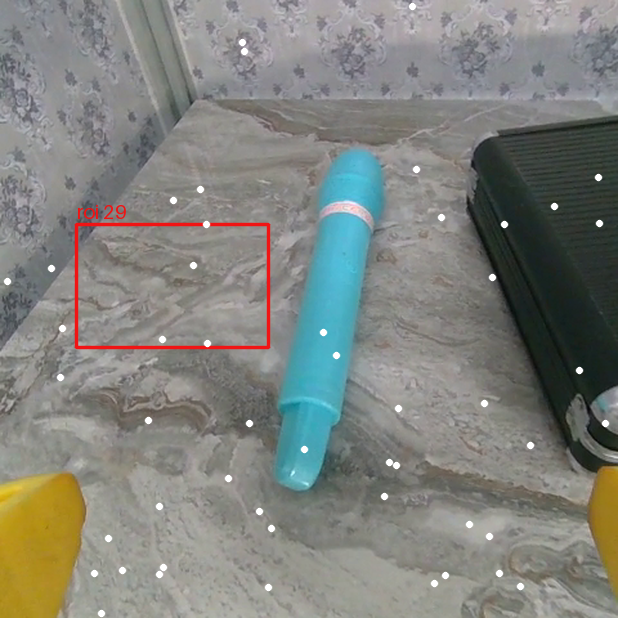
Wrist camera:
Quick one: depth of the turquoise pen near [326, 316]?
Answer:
Maybe 27.3 cm.
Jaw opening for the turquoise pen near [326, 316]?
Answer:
3.1 cm wide.
